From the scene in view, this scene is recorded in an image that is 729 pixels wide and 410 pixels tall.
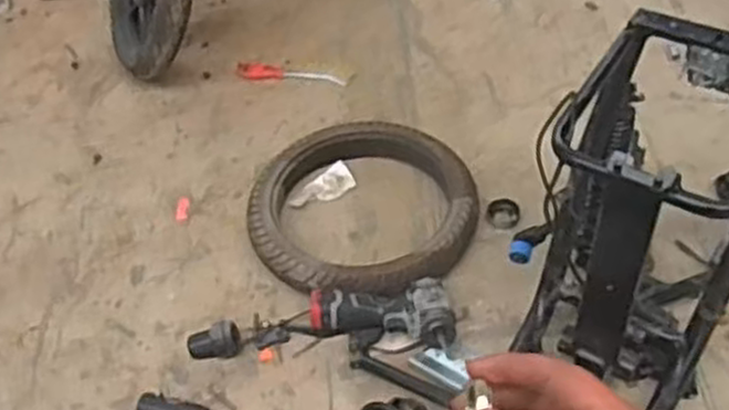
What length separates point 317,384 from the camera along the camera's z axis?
117.2 centimetres

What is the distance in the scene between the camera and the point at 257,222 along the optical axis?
1.312 metres

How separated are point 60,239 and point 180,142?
282mm

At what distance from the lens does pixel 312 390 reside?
1.166 meters

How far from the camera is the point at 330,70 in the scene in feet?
5.405

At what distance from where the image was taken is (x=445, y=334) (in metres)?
1.163

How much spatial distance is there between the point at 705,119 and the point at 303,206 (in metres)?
0.724

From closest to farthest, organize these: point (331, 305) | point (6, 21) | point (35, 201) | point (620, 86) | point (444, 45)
point (620, 86) < point (331, 305) < point (35, 201) < point (444, 45) < point (6, 21)

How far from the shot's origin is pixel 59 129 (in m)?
1.576

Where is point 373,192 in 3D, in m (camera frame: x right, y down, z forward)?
(0.016, -0.021, 1.420)

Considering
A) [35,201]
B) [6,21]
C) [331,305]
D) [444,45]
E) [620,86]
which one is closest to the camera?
[620,86]

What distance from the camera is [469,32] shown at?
1.690 metres

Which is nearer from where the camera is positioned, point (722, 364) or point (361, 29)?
point (722, 364)

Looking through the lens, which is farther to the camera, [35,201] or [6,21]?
[6,21]

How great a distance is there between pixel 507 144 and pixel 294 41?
0.536 meters

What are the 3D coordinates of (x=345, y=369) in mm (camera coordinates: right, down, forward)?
(-27, 234, 1179)

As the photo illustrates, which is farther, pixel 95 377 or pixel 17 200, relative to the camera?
pixel 17 200

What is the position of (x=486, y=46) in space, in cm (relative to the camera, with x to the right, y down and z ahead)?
(24.3, -31.5, 165.1)

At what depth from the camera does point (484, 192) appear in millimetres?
1366

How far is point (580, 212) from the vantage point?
1.111m

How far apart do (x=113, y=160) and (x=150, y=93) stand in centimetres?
19.6

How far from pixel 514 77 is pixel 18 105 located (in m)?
0.973

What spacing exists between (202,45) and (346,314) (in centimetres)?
81.2
